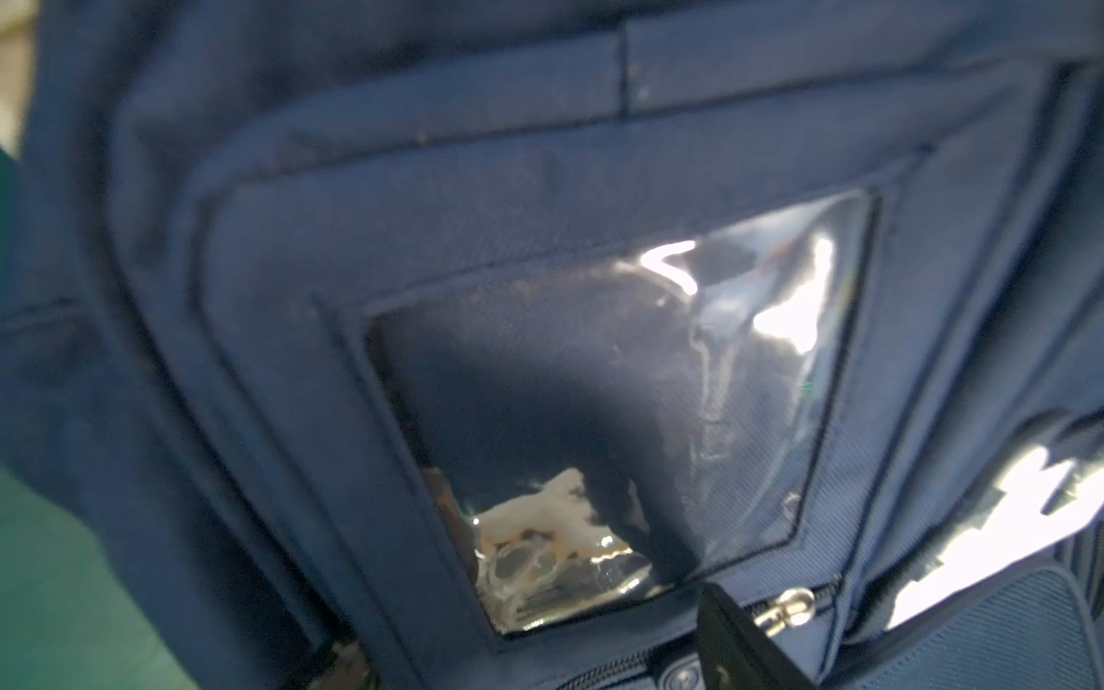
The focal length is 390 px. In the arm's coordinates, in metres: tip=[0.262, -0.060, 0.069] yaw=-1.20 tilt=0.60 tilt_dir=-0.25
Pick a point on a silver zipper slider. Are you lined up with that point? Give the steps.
Silver zipper slider: at (791, 612)
Where the gripper would land if lowered straight down: (546, 574)
Offset right in the picture ≈ 0.077 m
Offset up in the picture ≈ -0.022 m
Picture right, in the arm's axes = (cos(yaw), sin(yaw)) = (cos(-1.20), sin(-1.20)) = (0.362, -0.932)
Picture up, in the arm's axes = (-sin(yaw), cos(yaw)) = (0.932, 0.362)
Move = offset right × picture right + offset up × picture up = 0.077 × (0.362, -0.932) + (-0.022) × (0.932, 0.362) = (0.007, -0.080) m
New position = tip + move = (0.262, -0.060) + (0.007, -0.080) = (0.269, -0.140) m
Distance to move = √(0.007² + (-0.080)²) = 0.080 m
Lined up (within 0.02 m)? 0.080 ≥ 0.02, so no
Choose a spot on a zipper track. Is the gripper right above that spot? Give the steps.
Zipper track: at (623, 667)
Where the gripper would land if lowered straight down: (546, 574)
Offset right in the picture ≈ 0.027 m
Offset up in the picture ≈ -0.034 m
Picture right, in the arm's axes = (cos(yaw), sin(yaw)) = (cos(-1.20), sin(-1.20)) = (0.362, -0.932)
Picture up, in the arm's axes = (-sin(yaw), cos(yaw)) = (0.932, 0.362)
Move = offset right × picture right + offset up × picture up = 0.027 × (0.362, -0.932) + (-0.034) × (0.932, 0.362) = (-0.022, -0.037) m
New position = tip + move = (0.262, -0.060) + (-0.022, -0.037) = (0.240, -0.097) m
Distance to move = √((-0.022)² + (-0.037)²) = 0.043 m
Lined up (within 0.02 m)? 0.043 ≥ 0.02, so no
